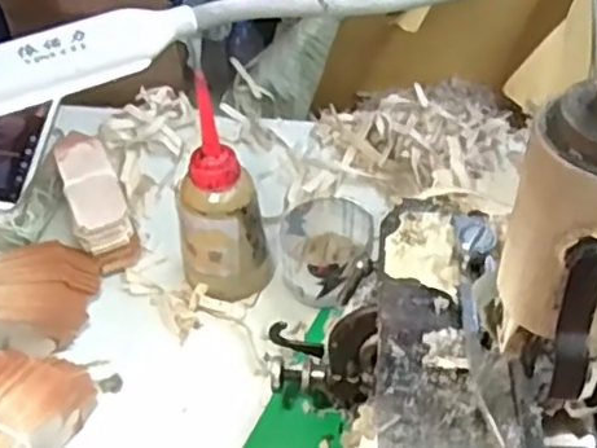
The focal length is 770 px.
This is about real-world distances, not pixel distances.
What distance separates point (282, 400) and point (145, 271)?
162 millimetres

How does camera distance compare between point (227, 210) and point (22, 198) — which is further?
point (22, 198)

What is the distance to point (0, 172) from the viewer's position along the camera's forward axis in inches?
24.89

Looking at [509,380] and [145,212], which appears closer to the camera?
[509,380]

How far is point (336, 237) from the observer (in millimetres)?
609

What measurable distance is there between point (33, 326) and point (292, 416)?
0.195 meters

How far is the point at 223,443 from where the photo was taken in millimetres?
507

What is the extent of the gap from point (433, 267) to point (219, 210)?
0.542 feet

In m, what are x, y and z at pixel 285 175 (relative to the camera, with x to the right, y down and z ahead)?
(-0.011, -0.042, 0.671)

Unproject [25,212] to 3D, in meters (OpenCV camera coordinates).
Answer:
(-0.214, -0.009, 0.615)

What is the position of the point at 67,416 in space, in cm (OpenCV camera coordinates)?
(-14.7, 12.3, 50.0)

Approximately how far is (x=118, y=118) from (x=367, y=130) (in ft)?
0.742

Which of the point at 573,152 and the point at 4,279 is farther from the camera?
the point at 4,279

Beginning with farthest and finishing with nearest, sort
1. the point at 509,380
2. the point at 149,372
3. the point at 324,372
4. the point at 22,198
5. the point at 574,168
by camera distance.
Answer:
the point at 22,198 > the point at 149,372 > the point at 324,372 > the point at 509,380 > the point at 574,168

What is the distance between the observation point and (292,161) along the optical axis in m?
0.672

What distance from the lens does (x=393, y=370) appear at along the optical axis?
0.387 metres

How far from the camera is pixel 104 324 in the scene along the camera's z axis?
0.579 metres

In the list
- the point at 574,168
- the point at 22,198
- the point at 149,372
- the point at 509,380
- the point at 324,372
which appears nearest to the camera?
the point at 574,168

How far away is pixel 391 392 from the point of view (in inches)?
14.78

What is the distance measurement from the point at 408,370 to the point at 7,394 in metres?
0.266

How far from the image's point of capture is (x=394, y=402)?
370mm

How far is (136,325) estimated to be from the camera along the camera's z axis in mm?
576

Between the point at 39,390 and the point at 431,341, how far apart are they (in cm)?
26.0
